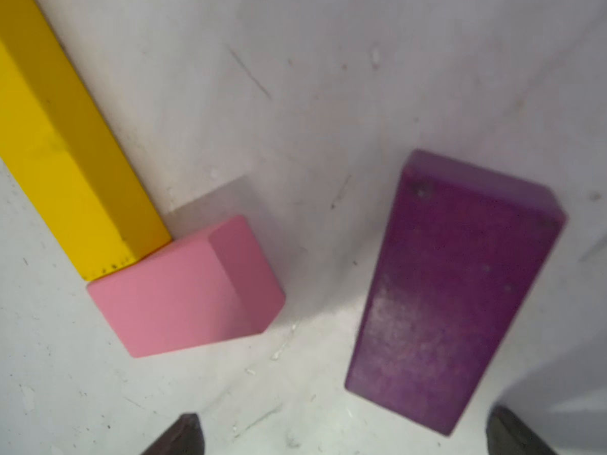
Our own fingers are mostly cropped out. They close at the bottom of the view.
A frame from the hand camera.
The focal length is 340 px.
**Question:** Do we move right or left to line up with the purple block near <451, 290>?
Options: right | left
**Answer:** right

